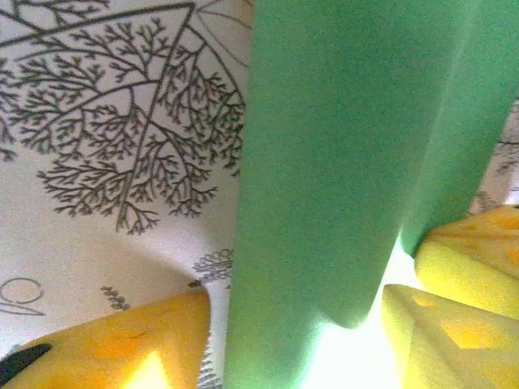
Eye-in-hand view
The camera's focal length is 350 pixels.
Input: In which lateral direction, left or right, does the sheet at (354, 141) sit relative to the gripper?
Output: I'm going with right.
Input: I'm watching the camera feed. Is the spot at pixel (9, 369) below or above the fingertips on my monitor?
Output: The spot at pixel (9, 369) appears below the fingertips in the image.
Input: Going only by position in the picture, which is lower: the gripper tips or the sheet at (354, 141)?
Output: The gripper tips are lower in the picture.
